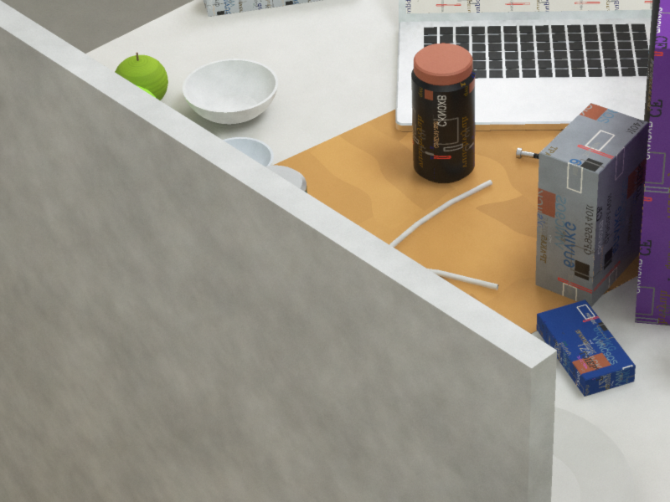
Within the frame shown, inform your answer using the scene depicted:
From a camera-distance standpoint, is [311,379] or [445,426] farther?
[311,379]

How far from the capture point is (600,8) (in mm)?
2240

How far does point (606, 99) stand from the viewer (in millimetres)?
2109

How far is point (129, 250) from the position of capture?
1.292 meters

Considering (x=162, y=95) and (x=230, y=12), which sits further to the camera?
(x=230, y=12)

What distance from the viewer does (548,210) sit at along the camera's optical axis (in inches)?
71.30

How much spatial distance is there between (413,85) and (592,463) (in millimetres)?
489

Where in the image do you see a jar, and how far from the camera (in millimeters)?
(443,113), 1955 millimeters

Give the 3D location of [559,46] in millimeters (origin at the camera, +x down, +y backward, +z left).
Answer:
(-241, -2197, -264)

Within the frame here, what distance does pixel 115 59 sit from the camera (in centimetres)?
224.4

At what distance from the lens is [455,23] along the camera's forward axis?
2.249 m

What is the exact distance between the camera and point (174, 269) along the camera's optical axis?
1.253 m

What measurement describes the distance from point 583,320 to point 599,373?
77 mm

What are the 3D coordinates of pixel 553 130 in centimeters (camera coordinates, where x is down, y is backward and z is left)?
(-13.5, -208.8, -24.4)

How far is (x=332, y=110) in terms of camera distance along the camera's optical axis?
214.0 centimetres

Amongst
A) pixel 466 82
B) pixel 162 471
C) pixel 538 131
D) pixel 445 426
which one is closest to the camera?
pixel 445 426

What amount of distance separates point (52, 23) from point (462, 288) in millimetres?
1785

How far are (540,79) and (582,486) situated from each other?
2.095 ft
